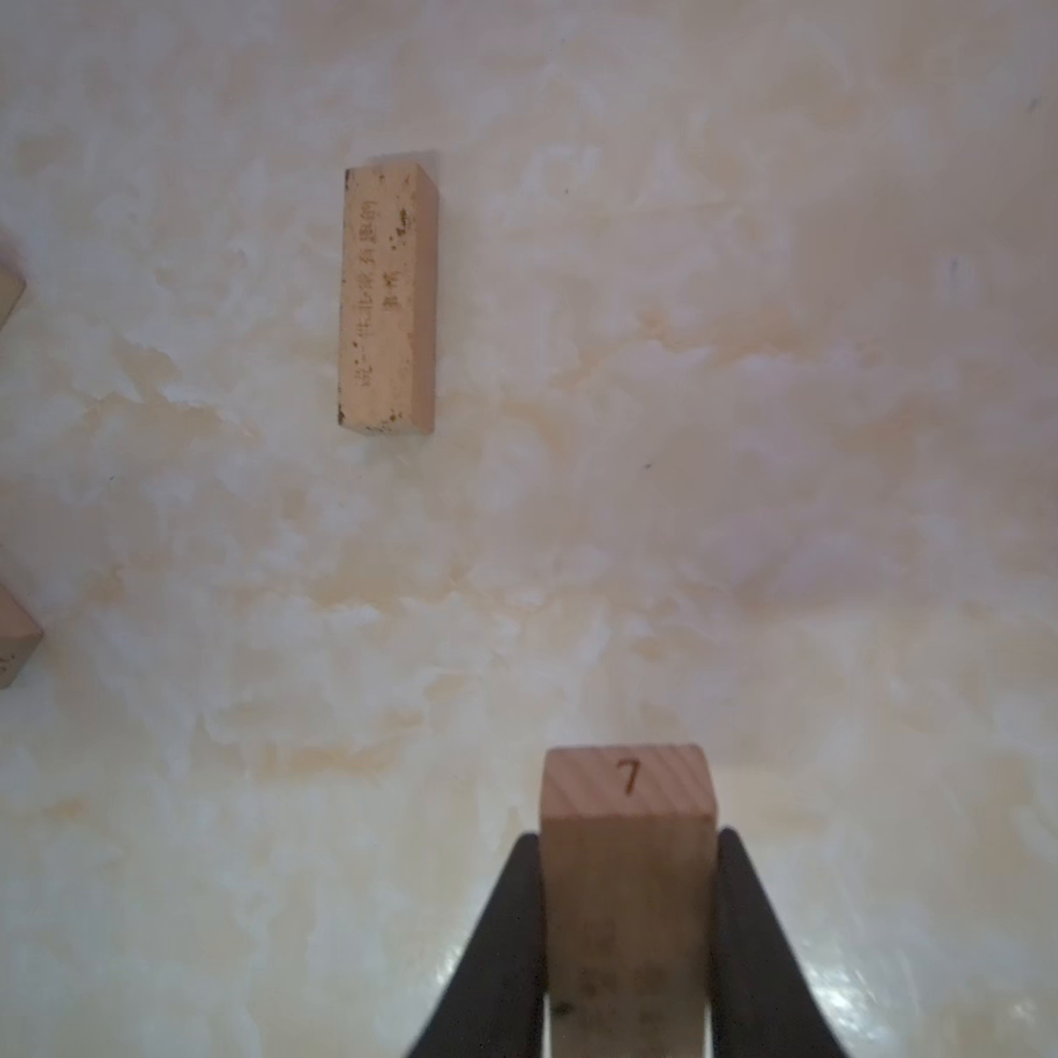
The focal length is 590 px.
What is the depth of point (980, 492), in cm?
16.5
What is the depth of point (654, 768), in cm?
8.5
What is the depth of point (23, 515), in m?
0.215
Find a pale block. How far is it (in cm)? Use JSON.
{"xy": [386, 361], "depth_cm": 18.0}
